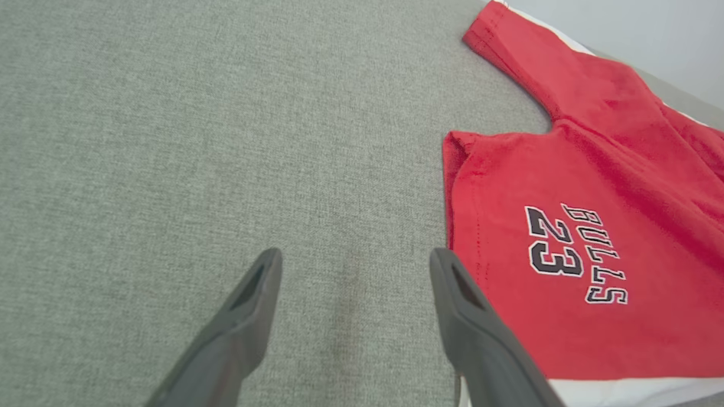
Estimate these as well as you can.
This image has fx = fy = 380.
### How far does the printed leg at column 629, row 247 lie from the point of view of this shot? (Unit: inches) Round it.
~8 inches

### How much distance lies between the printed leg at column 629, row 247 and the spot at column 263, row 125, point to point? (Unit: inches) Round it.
~8 inches

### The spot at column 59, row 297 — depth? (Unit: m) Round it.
~0.11 metres

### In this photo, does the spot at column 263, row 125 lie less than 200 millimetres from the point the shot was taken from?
yes

